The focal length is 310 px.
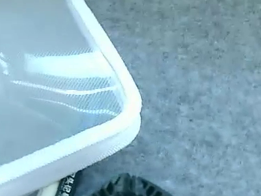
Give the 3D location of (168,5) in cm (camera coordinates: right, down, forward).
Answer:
(3.4, -8.3, 28.2)

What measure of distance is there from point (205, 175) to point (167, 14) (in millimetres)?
149

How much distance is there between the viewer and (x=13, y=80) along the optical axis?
0.251 metres

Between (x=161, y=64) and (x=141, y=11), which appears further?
(x=141, y=11)

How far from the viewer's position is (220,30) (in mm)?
260

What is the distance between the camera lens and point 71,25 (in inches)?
10.94

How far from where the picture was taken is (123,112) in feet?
0.607

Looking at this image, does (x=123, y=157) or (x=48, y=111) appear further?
(x=48, y=111)

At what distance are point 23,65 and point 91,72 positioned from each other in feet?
0.188

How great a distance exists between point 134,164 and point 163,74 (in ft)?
0.254

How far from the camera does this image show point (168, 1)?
284 millimetres

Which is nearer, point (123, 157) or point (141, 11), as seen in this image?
point (123, 157)

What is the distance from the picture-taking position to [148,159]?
20.2cm

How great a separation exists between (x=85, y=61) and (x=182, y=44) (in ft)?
0.262

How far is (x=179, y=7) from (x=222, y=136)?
0.129 metres

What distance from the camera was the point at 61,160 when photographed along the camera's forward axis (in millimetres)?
175

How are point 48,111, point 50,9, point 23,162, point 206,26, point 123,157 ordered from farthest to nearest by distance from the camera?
point 50,9, point 206,26, point 48,111, point 123,157, point 23,162

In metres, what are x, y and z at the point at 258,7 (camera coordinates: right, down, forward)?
(0.111, -0.079, 0.270)

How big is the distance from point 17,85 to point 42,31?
2.26 inches

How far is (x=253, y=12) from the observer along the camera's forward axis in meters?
0.267

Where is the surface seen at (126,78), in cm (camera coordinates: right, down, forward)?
(-0.3, -1.2, 19.9)

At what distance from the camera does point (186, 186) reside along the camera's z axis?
7.49 inches

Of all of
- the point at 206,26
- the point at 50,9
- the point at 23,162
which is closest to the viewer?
the point at 23,162
